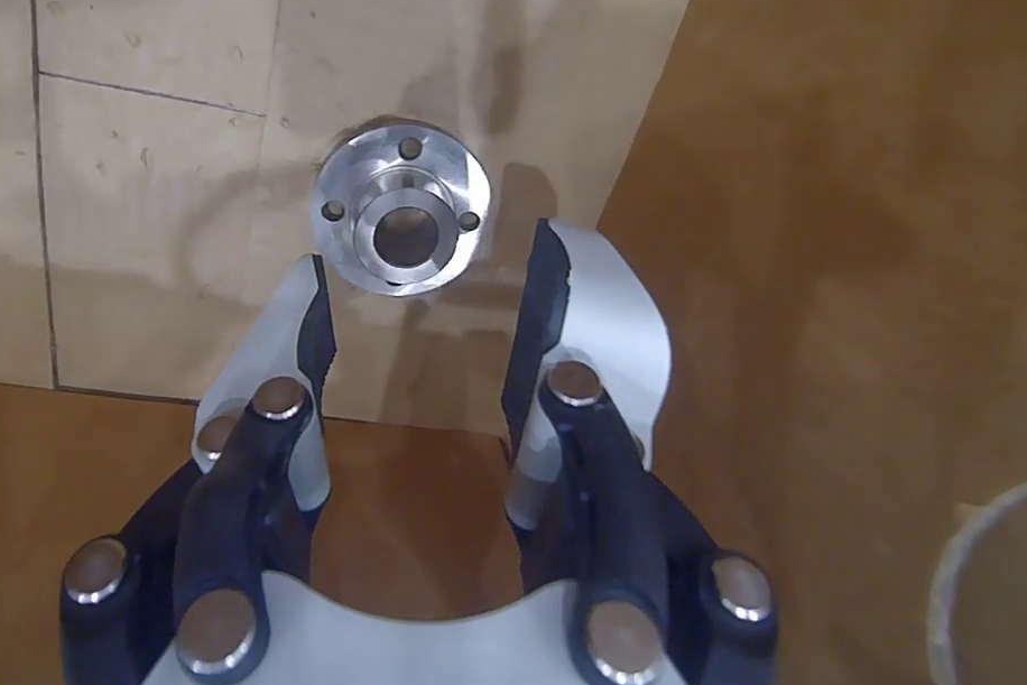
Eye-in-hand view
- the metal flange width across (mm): 55
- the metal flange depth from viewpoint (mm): 168
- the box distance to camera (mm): 99
